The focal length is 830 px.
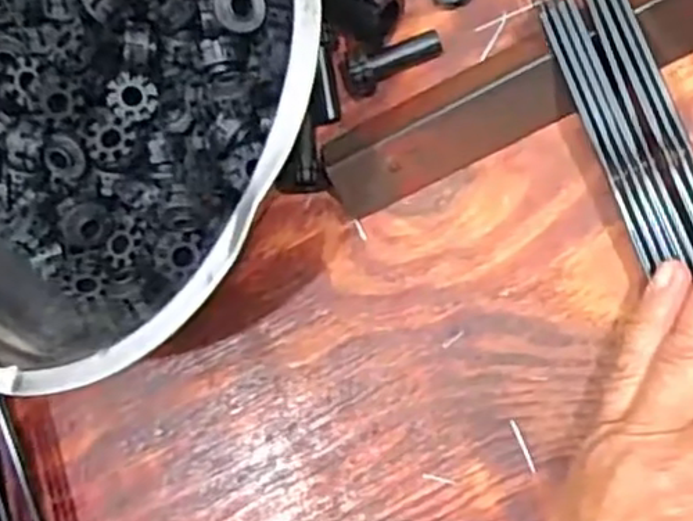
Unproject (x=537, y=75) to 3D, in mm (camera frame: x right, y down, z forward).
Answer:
(71, -69, 305)

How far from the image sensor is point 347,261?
1.078ft

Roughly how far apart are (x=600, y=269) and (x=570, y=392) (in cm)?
4.7

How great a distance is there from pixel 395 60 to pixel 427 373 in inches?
4.74

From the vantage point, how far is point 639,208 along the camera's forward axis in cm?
28.8

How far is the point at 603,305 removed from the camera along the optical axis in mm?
304

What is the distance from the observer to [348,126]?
13.08 inches

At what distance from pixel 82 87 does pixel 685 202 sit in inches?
8.97

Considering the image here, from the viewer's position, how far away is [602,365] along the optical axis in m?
0.300

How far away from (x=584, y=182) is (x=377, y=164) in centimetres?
7.8

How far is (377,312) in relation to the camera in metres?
0.323

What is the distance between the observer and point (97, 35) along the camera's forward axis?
32.1 cm

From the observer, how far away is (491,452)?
30.8 centimetres

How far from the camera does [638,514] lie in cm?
24.7

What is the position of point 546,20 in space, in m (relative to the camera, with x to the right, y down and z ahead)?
(0.073, -0.087, 0.296)

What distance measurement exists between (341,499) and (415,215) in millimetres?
113

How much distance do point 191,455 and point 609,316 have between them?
17.0 centimetres

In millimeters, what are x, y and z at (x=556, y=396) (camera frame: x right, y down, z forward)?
(78, 51, 304)
